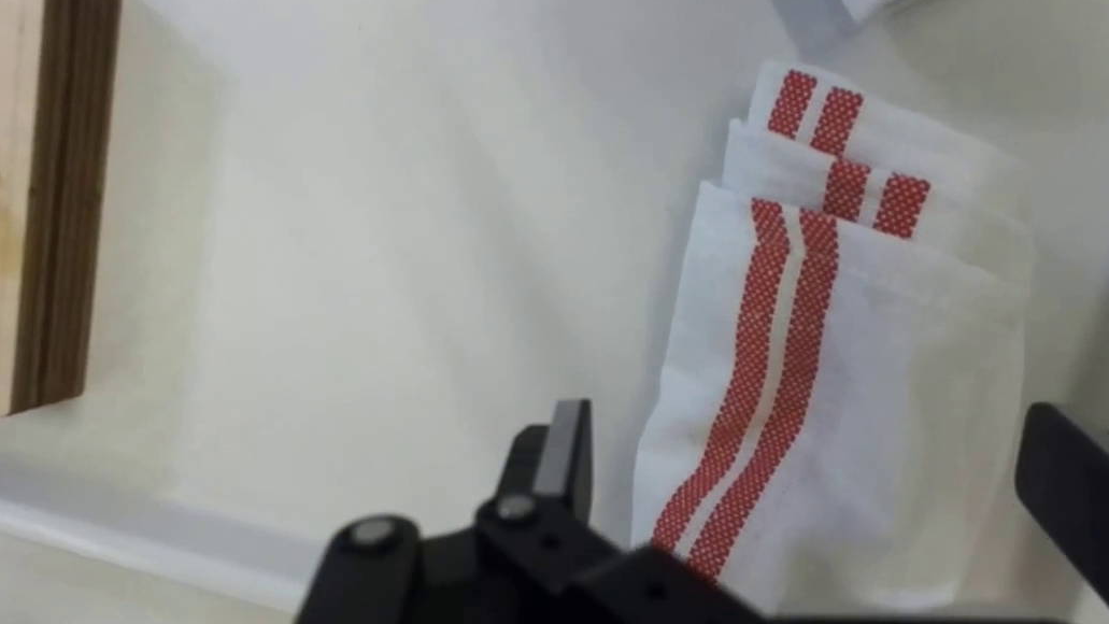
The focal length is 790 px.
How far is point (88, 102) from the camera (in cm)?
26.4
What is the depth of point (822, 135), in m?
0.210
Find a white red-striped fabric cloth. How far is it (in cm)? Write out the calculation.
Location: (818, 309)
Edges: (675, 312), (1019, 394)
Span in pixels = √((1019 - 675)² + (394 - 312)²) = 354 px
Physical span ≈ 9.7 cm
Distance from the camera = focal length · physical span / span in pixels = 790 · 9.7 / 354 = 21.6 cm
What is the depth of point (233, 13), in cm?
25.9
